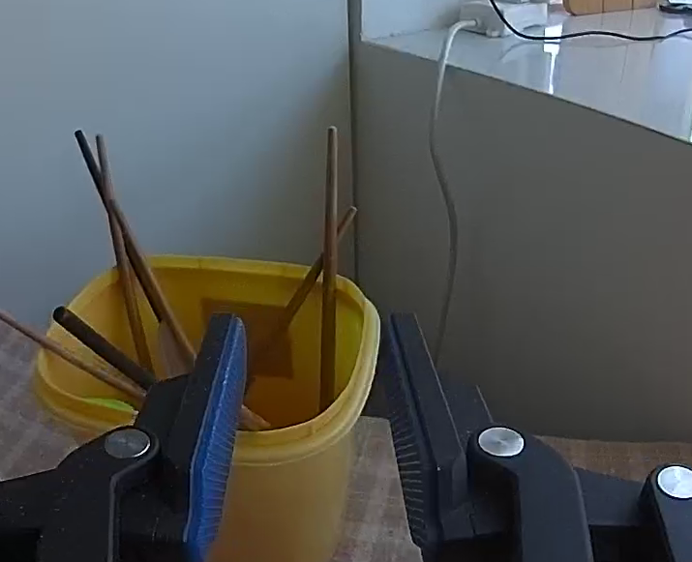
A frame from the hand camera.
How far is the spot at column 151, row 483 located from the spot at column 33, row 445? I need it in millimeters. Roughly is fine.
They're about 340mm apart.
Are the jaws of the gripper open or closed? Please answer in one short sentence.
The jaws of the gripper are open.
Estimate the real-world distance between the yellow plastic tub at pixel column 287, row 512 and the spot at column 361, row 283. I need it in millimeters. Roughly is fine.
Around 438mm.
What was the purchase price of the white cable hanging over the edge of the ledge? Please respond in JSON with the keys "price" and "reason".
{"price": null, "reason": "The purchase price cannot be determined from the photo."}
Is the spot at column 33, row 445 more than 200mm from where the picture was taken? Return a boolean.
True
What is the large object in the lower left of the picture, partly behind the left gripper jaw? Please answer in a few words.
A yellow plastic container holding sticks.
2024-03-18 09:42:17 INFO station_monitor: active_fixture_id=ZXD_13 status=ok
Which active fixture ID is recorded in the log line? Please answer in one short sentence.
The recorded active fixture ID is ZXD_13.
